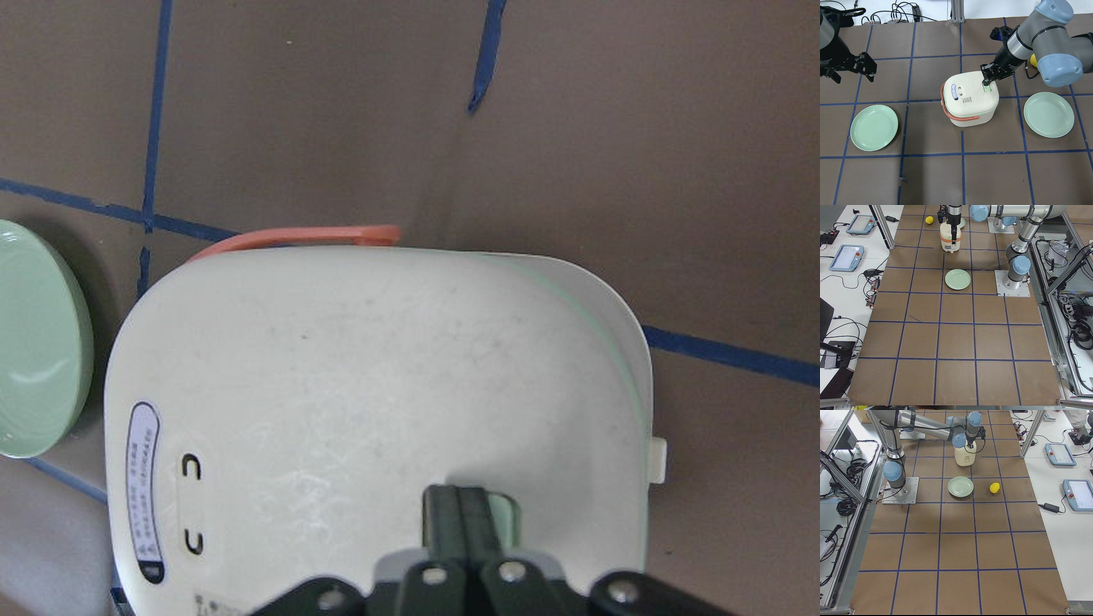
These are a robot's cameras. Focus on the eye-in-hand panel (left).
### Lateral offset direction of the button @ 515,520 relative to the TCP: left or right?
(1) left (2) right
2

